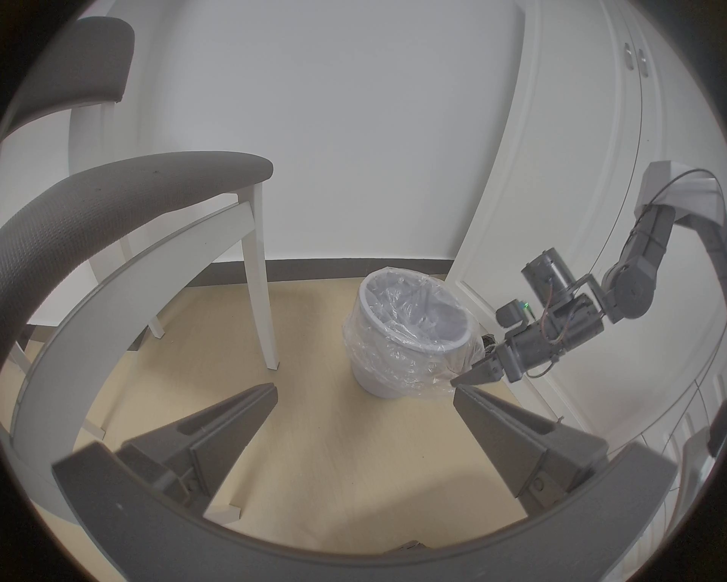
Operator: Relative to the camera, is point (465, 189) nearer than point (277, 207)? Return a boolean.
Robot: False
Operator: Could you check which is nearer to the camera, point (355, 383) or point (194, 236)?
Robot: Point (194, 236).
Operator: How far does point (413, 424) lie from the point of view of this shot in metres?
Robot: 0.396 meters.
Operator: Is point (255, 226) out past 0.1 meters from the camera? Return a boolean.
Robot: True
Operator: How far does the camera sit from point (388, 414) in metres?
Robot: 0.411 meters.
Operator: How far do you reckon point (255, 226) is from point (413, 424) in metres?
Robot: 0.506 meters.
